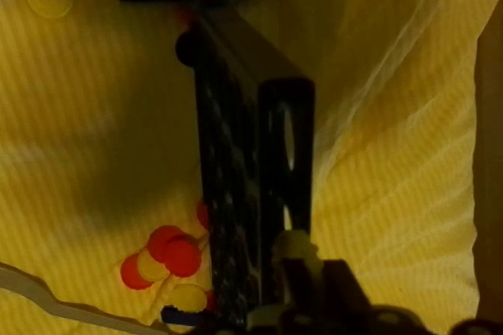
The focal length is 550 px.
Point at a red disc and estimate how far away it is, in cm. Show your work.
Location: (183, 256)
Edge pixels: (169, 243), (195, 272)
Apparent size = sqrt((195 - 169)**2 + (272 - 243)**2) = 39 px
Real size ~ 3.2 cm
Depth = focal length * real size / apparent size = 550 * 3.2 / 39 = 45.1 cm
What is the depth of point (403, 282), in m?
0.502
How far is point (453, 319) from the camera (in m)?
0.566
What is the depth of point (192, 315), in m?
0.473
